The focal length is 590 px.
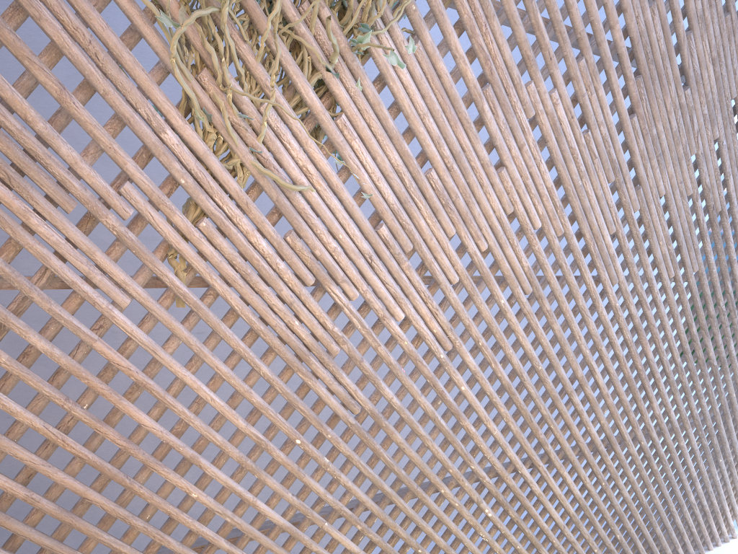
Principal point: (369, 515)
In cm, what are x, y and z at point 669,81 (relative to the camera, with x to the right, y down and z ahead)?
(114, -164, 224)

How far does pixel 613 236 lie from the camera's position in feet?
8.00

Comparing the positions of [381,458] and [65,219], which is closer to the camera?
[65,219]

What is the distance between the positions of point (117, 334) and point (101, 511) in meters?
0.87

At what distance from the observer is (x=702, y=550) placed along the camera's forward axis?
3894mm

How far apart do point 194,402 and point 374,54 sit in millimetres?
1034

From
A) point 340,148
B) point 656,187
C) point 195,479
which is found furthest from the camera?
point 195,479

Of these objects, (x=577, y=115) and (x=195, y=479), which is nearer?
(x=195, y=479)

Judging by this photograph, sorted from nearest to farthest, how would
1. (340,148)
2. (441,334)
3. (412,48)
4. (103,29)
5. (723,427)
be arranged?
(103,29)
(412,48)
(340,148)
(441,334)
(723,427)

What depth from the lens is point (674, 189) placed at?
2473 mm

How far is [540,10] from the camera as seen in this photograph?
6.15 feet

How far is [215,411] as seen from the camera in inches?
122

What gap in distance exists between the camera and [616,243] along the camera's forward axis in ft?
13.1

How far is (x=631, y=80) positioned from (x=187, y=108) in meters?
1.66

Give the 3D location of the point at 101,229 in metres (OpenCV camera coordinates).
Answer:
(-1.15, -1.24, 2.56)

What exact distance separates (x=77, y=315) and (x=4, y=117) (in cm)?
157

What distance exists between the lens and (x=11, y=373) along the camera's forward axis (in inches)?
52.6

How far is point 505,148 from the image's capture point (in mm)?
1901

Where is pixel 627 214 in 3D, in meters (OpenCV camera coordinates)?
(1.03, -1.20, 2.37)

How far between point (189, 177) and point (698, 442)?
3175 millimetres

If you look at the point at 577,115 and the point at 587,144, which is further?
the point at 577,115

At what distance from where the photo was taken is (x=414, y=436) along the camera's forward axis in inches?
85.5

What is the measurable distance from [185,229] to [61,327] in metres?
0.38
